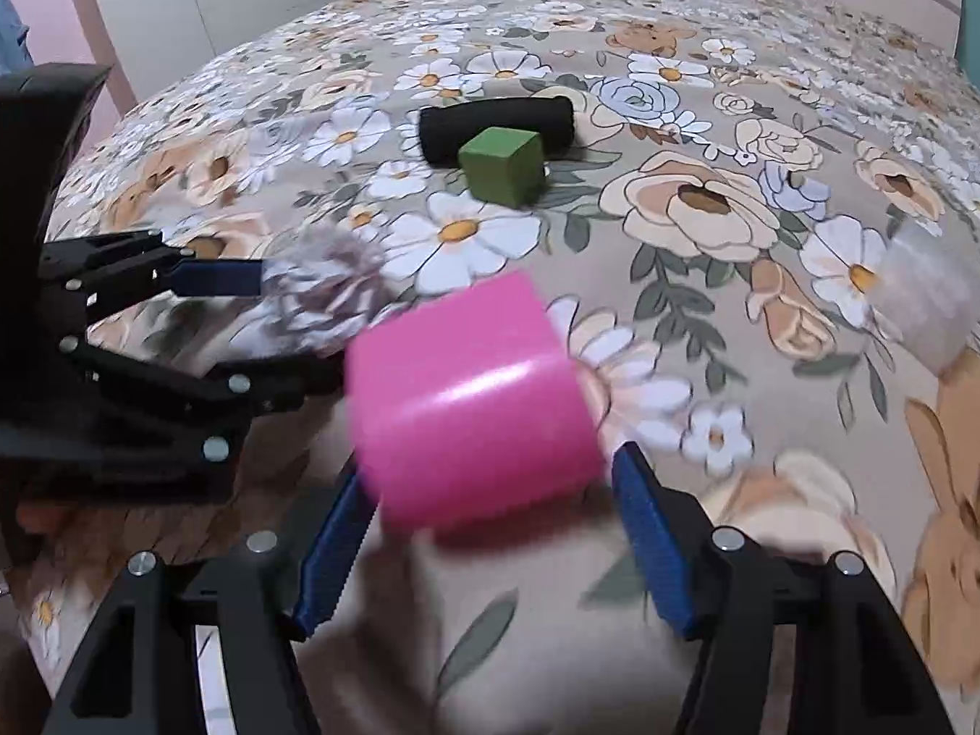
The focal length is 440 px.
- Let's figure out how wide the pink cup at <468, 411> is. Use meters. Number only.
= 0.052
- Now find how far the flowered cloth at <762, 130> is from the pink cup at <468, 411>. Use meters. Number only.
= 0.283
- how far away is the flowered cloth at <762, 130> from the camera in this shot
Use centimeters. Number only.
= 23.8
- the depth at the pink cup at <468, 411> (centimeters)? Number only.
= 9.4
